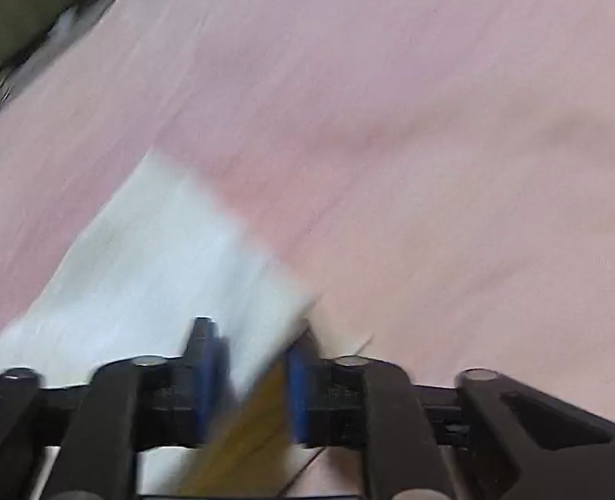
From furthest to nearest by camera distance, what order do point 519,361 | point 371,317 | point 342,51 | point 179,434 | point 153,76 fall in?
point 153,76 → point 342,51 → point 371,317 → point 519,361 → point 179,434

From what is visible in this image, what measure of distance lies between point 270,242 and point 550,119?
0.11 meters

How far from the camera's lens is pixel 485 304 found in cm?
15.4

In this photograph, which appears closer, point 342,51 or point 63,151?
point 342,51

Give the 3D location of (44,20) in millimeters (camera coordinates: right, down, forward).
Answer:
(-659, -572, 1302)

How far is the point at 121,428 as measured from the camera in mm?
73

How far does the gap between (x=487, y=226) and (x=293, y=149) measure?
0.370ft

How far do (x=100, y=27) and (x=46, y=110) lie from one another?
198 mm

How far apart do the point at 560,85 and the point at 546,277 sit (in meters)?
0.08

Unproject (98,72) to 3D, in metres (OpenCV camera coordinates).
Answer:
(-0.211, -0.178, 0.554)

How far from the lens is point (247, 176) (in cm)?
26.5

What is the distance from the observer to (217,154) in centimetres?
29.3

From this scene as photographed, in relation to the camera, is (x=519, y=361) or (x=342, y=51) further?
(x=342, y=51)

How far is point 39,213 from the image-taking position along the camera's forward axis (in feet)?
1.28

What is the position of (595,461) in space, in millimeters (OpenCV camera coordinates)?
(36, 27, 64)

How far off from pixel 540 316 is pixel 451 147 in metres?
0.08

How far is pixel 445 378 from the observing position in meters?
0.15

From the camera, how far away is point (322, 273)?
0.20m

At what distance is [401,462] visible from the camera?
0.225 ft

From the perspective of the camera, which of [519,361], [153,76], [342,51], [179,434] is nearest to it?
[179,434]

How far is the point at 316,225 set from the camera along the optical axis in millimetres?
216

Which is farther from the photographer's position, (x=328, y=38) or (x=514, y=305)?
(x=328, y=38)

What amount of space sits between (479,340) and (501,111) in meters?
0.09
